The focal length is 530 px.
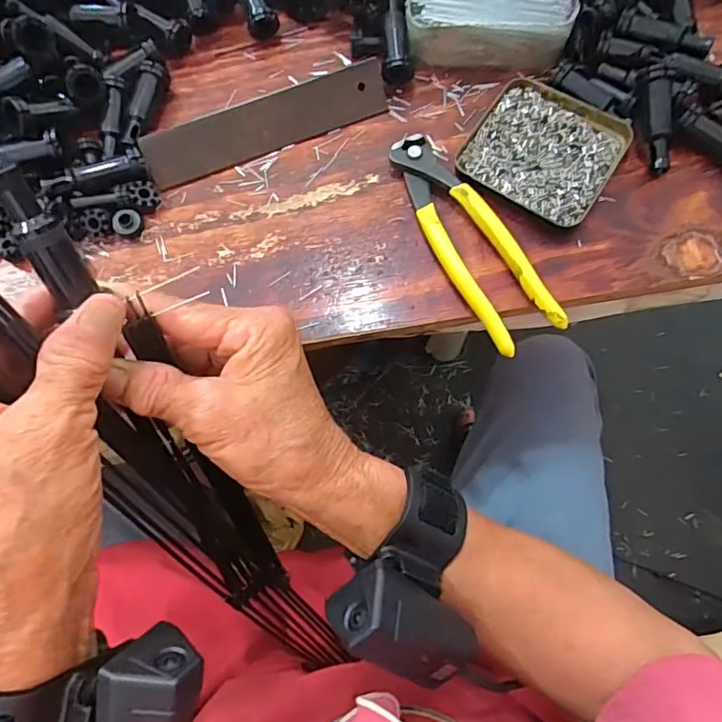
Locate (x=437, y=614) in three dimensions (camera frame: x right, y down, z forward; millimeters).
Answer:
(34, 113, 237)

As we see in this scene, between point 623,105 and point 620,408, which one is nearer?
point 623,105

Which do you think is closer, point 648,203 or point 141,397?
point 141,397

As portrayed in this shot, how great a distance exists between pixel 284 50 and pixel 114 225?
192 mm

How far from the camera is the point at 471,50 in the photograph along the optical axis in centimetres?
38.4

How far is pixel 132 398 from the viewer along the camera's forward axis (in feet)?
0.778

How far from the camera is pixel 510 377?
52.3 cm

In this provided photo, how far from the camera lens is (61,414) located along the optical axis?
0.193 m

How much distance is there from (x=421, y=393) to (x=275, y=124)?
74.5 centimetres

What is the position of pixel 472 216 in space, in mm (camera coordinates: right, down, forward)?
(75, -96, 354)

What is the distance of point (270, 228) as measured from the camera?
36.7cm

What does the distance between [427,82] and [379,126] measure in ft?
0.169

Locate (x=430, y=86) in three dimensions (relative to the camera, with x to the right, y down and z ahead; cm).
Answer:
(5.1, -20.4, 39.5)

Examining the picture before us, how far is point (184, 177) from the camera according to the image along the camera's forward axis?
378mm

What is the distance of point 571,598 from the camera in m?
0.259

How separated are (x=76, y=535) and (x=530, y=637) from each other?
8.24 inches

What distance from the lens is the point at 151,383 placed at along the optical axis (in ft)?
0.781

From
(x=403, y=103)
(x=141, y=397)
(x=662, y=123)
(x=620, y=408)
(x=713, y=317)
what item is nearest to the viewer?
(x=141, y=397)

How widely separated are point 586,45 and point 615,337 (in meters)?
0.807

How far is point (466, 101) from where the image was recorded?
39.0 centimetres

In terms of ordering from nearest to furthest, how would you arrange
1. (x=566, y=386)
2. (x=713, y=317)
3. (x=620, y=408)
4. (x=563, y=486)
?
(x=563, y=486)
(x=566, y=386)
(x=713, y=317)
(x=620, y=408)

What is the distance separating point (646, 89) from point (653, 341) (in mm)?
786

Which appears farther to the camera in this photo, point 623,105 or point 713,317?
point 713,317
